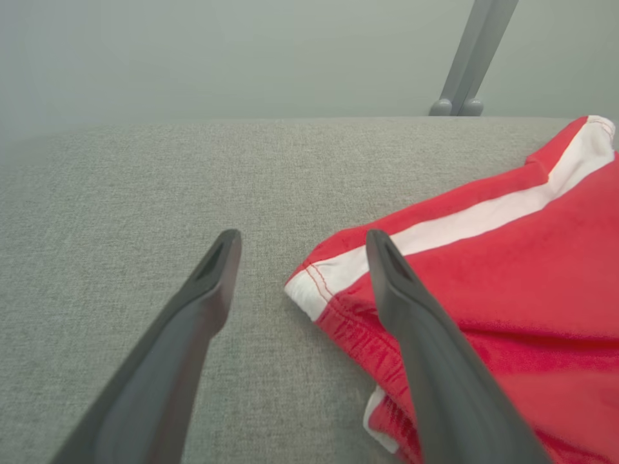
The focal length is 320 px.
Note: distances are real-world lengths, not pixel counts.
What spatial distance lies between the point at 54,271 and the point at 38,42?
49.7 cm

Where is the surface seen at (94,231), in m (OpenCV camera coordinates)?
(-0.135, -0.001, 0.189)

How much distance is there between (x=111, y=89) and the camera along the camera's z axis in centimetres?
50.8

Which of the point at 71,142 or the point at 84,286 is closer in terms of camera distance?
the point at 84,286

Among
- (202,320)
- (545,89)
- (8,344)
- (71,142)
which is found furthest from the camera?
(545,89)

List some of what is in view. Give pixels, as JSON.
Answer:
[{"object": "garment", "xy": [559, 290]}]

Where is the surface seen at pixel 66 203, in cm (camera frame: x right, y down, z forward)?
(-16.8, -1.9, 20.6)

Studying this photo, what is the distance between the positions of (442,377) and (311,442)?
0.088 meters

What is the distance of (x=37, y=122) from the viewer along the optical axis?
533 mm

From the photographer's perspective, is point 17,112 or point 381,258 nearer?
point 381,258

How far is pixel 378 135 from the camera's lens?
0.938 ft

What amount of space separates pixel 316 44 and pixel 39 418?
54.8 cm

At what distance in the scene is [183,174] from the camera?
226 mm

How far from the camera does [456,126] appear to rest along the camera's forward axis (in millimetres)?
310

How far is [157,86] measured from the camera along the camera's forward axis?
1.686ft

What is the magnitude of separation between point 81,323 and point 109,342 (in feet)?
0.068

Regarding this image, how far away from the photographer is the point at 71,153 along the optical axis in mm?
248

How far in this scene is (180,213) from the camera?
200 mm
